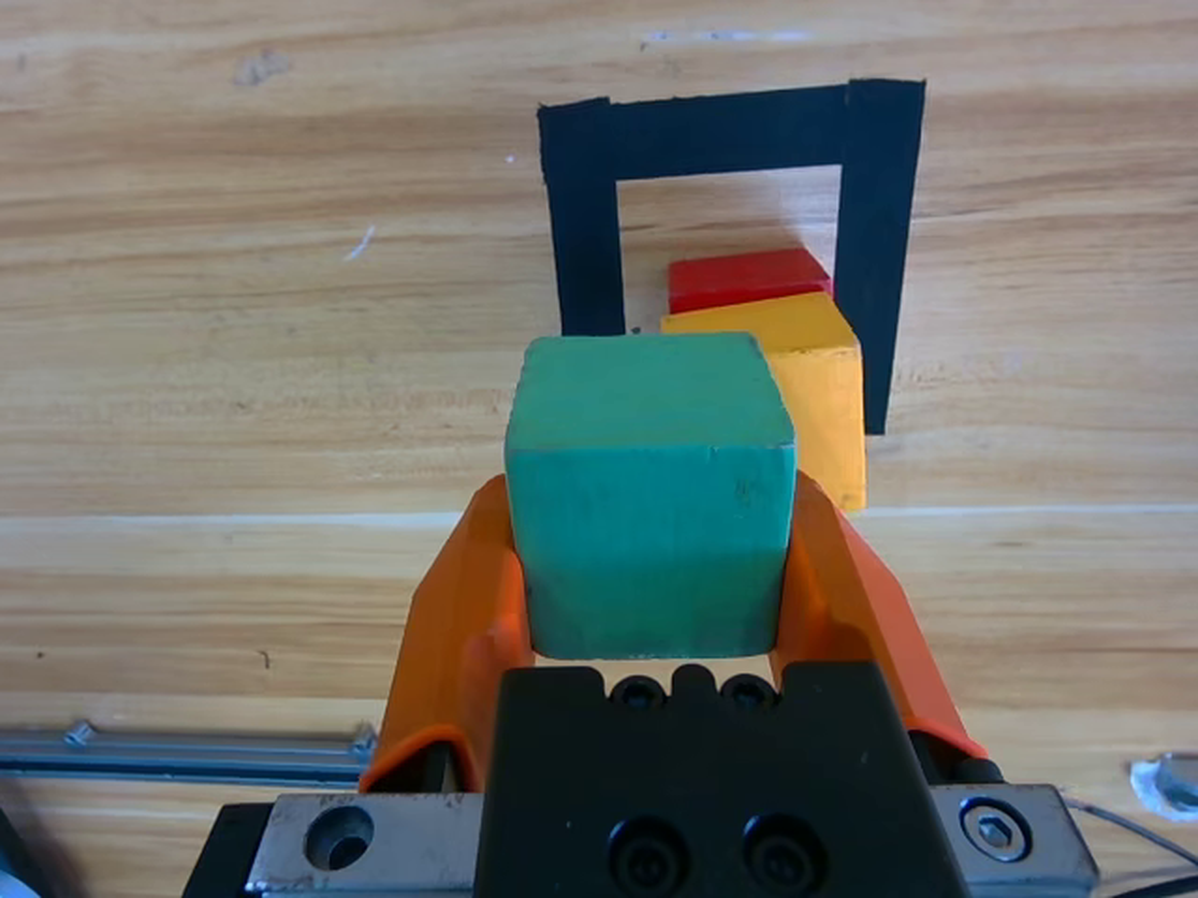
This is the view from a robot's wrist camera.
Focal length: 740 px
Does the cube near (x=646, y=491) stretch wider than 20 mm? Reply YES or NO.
YES
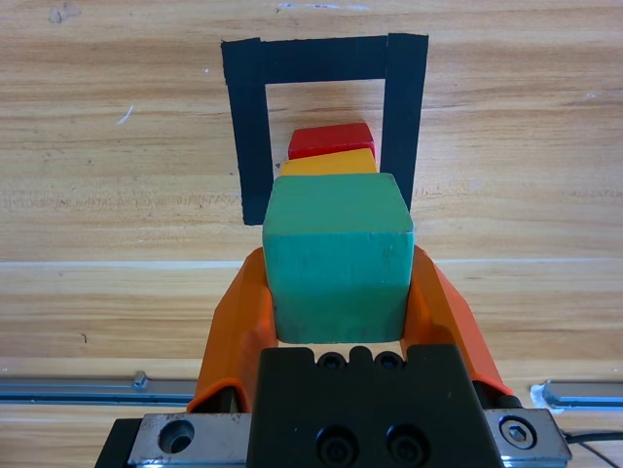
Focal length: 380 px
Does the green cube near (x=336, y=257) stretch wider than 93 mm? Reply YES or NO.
NO
